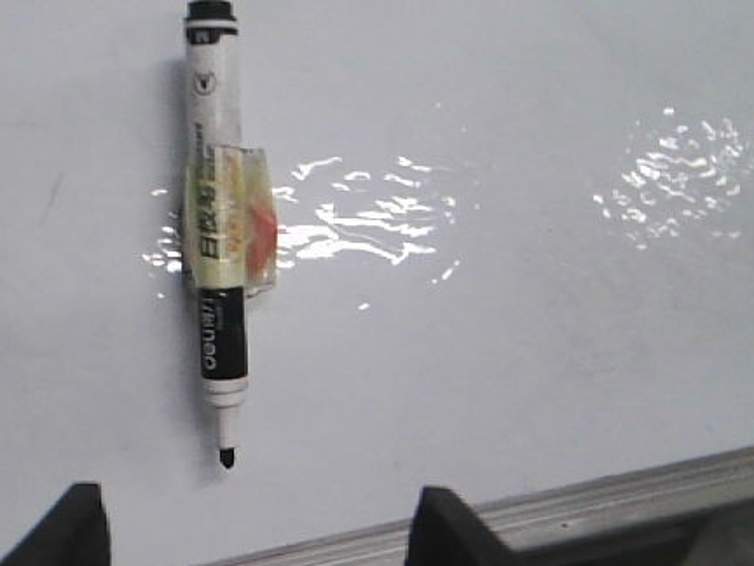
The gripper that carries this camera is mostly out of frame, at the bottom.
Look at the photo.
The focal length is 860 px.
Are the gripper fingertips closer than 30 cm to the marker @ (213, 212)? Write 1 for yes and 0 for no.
1
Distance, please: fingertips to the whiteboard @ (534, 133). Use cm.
21.2 cm
